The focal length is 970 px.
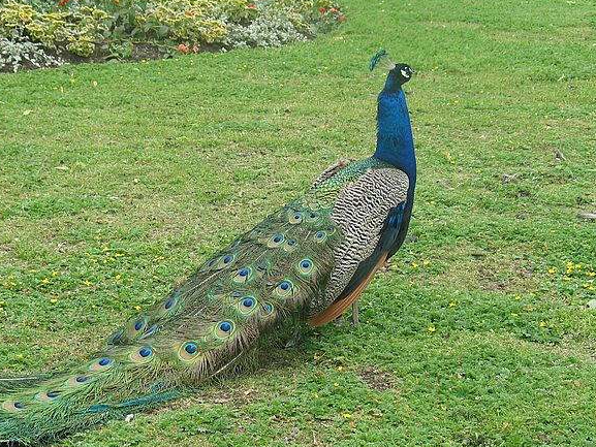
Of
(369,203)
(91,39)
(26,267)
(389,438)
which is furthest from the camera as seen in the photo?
(91,39)

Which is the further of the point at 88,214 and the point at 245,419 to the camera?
the point at 88,214

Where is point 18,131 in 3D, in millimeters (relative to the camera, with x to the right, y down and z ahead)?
(-2340, -769, 8033)

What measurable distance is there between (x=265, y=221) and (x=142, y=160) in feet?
9.40

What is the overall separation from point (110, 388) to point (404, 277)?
2.16 m

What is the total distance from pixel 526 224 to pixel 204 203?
7.13 feet

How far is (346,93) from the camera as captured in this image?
927cm

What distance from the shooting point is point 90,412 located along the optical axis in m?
3.94

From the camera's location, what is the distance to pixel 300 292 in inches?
177

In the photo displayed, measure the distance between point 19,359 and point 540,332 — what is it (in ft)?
8.58

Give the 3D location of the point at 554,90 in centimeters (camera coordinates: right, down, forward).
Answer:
(244, -127, 933)

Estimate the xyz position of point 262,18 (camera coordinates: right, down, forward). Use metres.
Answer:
(-0.41, -2.40, 11.33)

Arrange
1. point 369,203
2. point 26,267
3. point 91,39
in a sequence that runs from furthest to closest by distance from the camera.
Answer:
point 91,39
point 26,267
point 369,203

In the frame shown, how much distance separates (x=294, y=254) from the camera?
15.0 feet

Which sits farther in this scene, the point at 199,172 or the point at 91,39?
the point at 91,39

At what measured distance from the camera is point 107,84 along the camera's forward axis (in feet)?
30.4

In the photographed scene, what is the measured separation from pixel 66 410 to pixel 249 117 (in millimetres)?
4998

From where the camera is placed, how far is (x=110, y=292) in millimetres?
5377

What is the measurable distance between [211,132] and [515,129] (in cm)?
259

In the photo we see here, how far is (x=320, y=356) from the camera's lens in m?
4.73

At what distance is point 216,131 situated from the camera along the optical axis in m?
8.21

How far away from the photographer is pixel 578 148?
307 inches

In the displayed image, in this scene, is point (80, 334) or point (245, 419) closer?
point (245, 419)
